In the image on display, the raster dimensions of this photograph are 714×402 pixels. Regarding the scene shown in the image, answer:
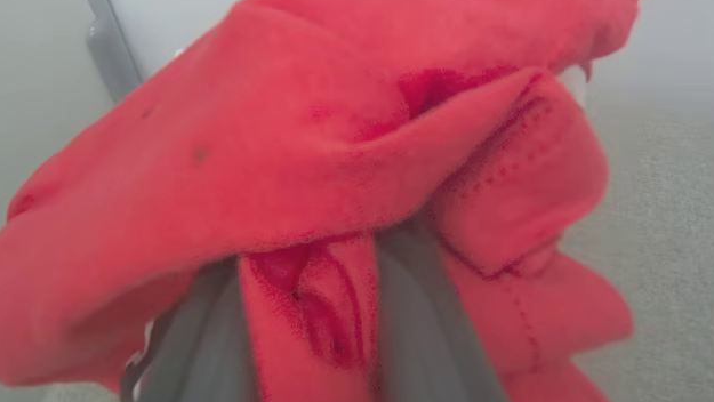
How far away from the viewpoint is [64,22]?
23.30 inches

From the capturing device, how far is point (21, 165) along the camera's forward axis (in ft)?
1.968

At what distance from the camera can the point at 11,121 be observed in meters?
0.571

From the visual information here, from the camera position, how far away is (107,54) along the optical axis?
673 mm

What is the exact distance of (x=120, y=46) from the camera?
688 millimetres

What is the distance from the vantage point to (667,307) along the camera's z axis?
276mm

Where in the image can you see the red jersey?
(357, 153)

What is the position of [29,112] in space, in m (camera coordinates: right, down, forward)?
(-0.359, -0.095, 0.589)

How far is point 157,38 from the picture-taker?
28.06 inches

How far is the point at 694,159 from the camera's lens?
34.0 cm
